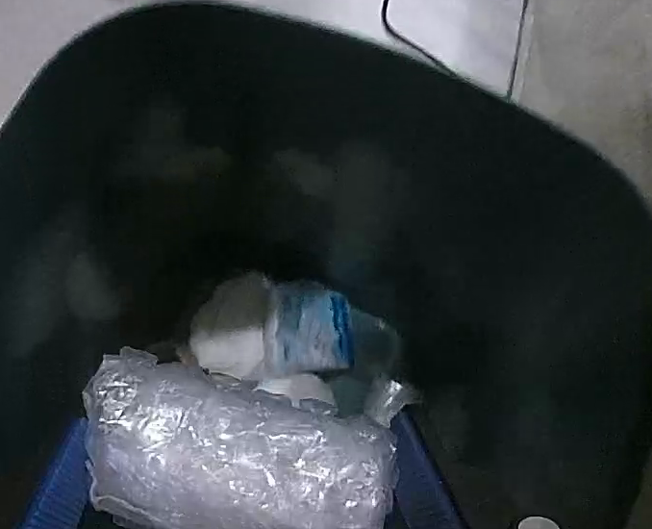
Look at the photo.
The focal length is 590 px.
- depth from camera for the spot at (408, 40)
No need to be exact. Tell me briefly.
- The distance from the camera to the spot at (408, 40) is 51 cm.
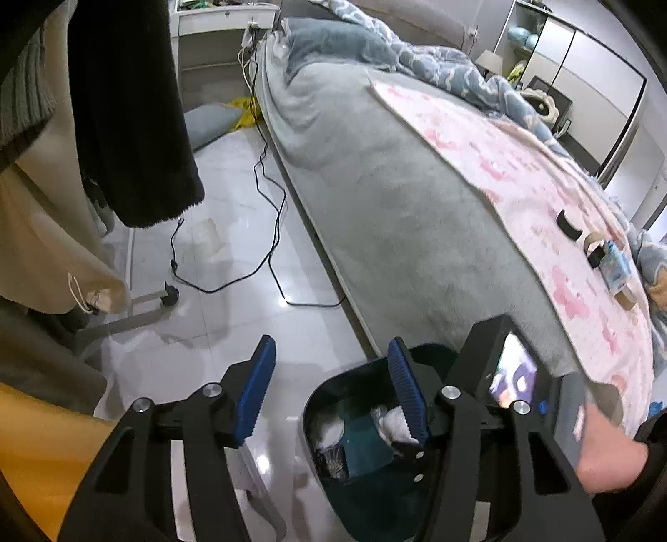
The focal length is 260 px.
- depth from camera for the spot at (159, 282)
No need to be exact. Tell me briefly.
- The distance from the camera to the spot at (159, 282) is 55 cm.
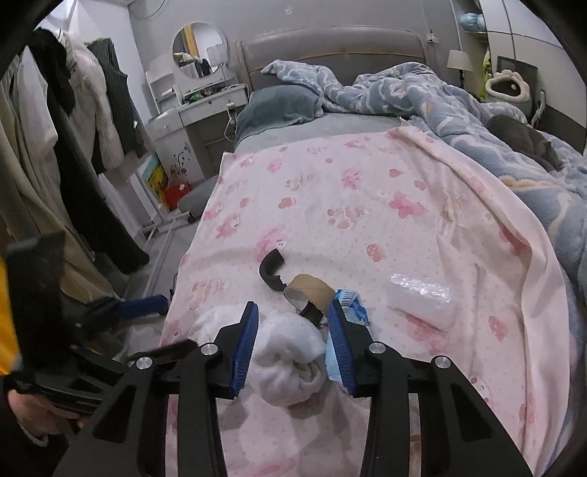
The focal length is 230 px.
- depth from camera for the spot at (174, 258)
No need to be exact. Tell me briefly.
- The distance from the camera to the spot at (174, 258) is 106 cm.
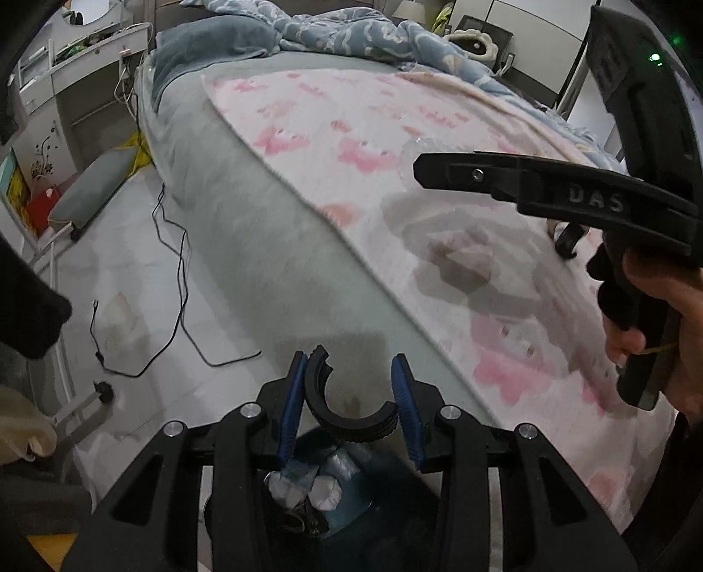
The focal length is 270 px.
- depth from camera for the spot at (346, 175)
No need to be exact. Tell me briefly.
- The distance from the camera to the spot at (346, 175) is 21 cm.
